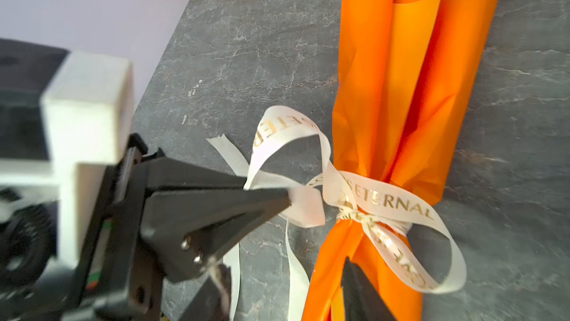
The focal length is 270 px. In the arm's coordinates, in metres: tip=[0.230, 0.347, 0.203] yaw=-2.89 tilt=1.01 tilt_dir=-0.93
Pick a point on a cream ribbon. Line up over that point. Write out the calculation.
Cream ribbon: pixel (389, 203)
Going straight down, the gripper lands at: (376, 267)
Error right in the picture ~ 0.016 m
Error up in the picture ~ 0.041 m
Picture right, in the arm's axes = (cos(yaw), sin(yaw)) = (cos(-2.89), sin(-2.89)) = (-0.969, -0.249)
Picture up, in the arm's axes = (-sin(yaw), cos(yaw)) = (0.249, -0.969)
Move = error right * picture right + error up * picture up = 0.016 * (-0.969, -0.249) + 0.041 * (0.249, -0.969) = (-0.005, -0.044) m
Target = tip + move = (0.230, 0.347) + (-0.005, -0.044) = (0.225, 0.303) m
Distance to move = sqrt((-0.005)**2 + (-0.044)**2) = 0.044 m
Lined up already (within 0.02 m)? 0.044 >= 0.02, so no
